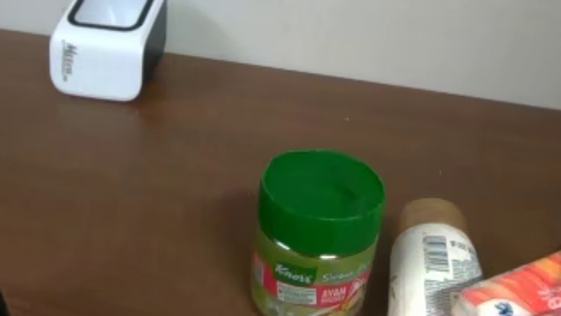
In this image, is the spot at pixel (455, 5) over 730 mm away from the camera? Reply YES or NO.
NO.
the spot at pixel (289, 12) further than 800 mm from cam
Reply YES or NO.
NO.
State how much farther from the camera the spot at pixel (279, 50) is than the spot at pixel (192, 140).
About 142 mm.
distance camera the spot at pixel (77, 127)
480 mm, roughly.
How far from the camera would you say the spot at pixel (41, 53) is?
The camera is 606 mm from the spot at pixel (41, 53).
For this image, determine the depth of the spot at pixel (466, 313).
It's about 269 mm away.
